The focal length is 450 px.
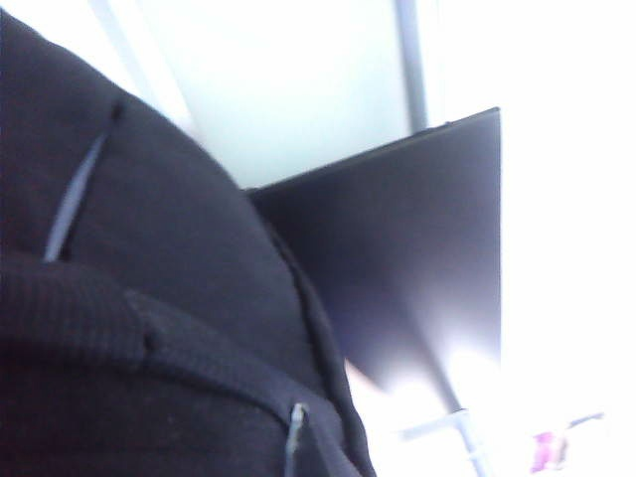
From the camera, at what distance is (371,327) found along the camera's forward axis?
1.979ft

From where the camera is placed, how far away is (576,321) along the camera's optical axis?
0.938 m

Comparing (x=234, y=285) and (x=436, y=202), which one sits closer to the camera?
(x=234, y=285)

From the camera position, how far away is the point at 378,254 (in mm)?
520

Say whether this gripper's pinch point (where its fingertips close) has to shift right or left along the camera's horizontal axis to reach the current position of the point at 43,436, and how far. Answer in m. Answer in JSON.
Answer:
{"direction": "left", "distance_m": 0.039}

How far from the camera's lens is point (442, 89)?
0.538 meters

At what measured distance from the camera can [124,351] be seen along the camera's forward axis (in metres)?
0.091

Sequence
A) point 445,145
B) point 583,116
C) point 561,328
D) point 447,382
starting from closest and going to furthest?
point 445,145
point 583,116
point 447,382
point 561,328

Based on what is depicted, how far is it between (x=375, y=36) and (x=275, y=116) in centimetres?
14.3

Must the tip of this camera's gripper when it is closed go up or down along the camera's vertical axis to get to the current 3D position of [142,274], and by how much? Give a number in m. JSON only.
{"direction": "up", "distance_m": 0.028}

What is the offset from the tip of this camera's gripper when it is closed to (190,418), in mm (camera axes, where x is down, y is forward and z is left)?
(0, 0, 19)

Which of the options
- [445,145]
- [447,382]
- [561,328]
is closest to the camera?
[445,145]

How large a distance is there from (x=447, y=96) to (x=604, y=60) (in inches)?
7.82

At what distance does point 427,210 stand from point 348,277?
0.403 feet

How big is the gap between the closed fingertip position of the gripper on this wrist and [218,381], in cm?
2.0

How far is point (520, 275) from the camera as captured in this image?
0.799m

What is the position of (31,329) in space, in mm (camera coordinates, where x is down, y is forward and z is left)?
(16, 82, 53)

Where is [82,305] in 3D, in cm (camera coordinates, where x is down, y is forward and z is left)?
(1.3, 9.0, 4.8)

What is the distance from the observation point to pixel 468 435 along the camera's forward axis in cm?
92.7

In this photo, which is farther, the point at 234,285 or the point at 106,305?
the point at 234,285

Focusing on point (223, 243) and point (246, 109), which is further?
point (246, 109)

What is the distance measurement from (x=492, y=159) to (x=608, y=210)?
1.293 feet

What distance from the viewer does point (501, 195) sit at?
491 millimetres

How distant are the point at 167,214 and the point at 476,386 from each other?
724 mm

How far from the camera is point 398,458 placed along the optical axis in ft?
3.083

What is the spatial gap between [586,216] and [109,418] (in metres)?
0.795

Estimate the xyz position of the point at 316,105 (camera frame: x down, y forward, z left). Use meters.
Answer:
(-0.159, 0.537, 0.012)
